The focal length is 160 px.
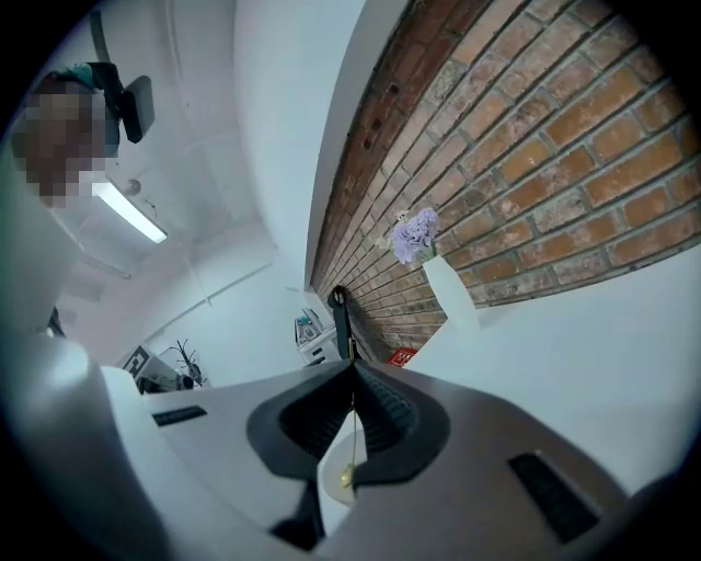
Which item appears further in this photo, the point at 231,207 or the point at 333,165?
the point at 231,207

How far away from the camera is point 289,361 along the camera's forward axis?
7.597 feet

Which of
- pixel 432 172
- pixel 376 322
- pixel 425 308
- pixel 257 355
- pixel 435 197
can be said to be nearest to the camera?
pixel 432 172

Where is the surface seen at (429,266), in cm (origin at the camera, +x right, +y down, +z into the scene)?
(18.2, -3.7, 36.7)

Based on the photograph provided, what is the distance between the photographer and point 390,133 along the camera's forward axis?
1.231 ft

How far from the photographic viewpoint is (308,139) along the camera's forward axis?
463 millimetres

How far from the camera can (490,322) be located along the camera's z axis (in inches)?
13.44

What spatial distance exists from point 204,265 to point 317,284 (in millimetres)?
2123

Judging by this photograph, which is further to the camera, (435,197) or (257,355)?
(257,355)

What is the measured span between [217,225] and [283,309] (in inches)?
75.27

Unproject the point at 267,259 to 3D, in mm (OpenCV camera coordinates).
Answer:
(-1472, -406, 2689)

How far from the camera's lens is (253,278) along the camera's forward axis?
8.287 ft

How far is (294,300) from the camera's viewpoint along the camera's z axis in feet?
8.577

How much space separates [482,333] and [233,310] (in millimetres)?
2962

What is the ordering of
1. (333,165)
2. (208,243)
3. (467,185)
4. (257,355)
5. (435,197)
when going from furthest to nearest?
(208,243) > (257,355) > (333,165) > (435,197) > (467,185)

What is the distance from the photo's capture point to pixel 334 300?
128.5cm

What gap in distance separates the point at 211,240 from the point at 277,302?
176.6cm

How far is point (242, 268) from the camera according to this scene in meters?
2.514

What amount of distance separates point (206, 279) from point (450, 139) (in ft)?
11.036

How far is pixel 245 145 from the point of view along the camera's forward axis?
1.304 meters

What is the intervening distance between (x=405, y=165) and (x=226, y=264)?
10.148ft

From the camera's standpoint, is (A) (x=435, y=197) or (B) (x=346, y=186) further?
(B) (x=346, y=186)

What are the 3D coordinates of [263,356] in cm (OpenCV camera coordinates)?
(-135.4, 113.2, 222.8)
